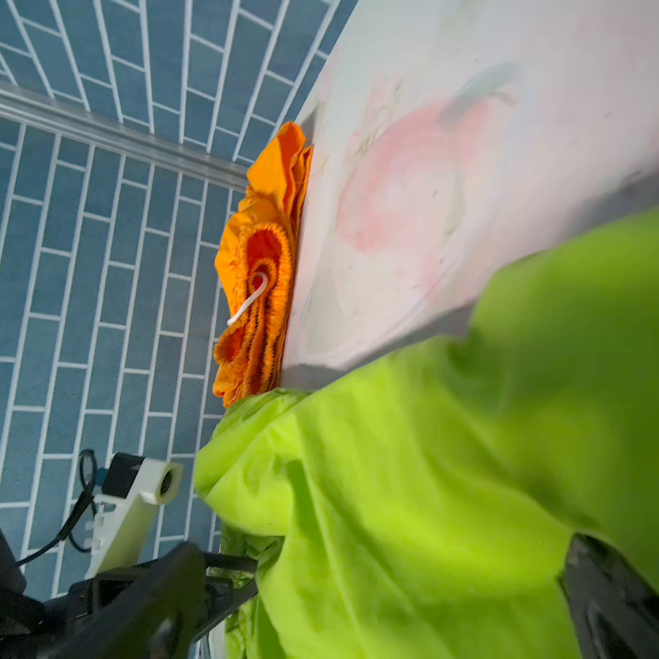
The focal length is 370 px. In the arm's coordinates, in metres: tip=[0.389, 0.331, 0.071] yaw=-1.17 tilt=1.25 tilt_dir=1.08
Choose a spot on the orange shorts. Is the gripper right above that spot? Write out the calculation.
Orange shorts: at (263, 273)
Spot straight below the gripper: (492, 542)
Gap right in the image ≈ -0.264 m
Gap up in the image ≈ 0.215 m
Image right, in the arm's axes = (cos(yaw), sin(yaw)) = (cos(-1.17), sin(-1.17)) = (0.390, -0.921)
Image up, in the arm's axes = (-sin(yaw), cos(yaw)) = (0.921, 0.390)
Move = gap right × image right + gap up × image up = -0.264 × (0.390, -0.921) + 0.215 × (0.921, 0.390) = (0.095, 0.327) m
Goal = tip + move = (0.389, 0.331) + (0.095, 0.327) = (0.484, 0.658) m
Length of the move = √(0.095² + 0.327²) = 0.341 m
Lined up (within 0.02 m)? 0.341 ≥ 0.02, so no
